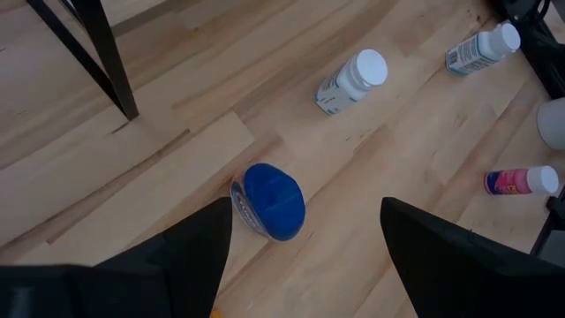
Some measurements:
how far is the pink bottle @ x=534, y=180 in front of gripper along the direction its pointing
26.2 cm.
Would the gripper still be short of the white-capped white bottle @ x=362, y=74 after advancing 9 cm in the direction it points? (Y/N)
Y.
how far to strafe and how far to raise or lower to aim at the white-capped white bottle @ x=362, y=74
6.7 cm right / 4.0 cm up.
State the lateral offset of the pink bottle @ x=534, y=180 with respect to the gripper tips.
33.3 cm right.
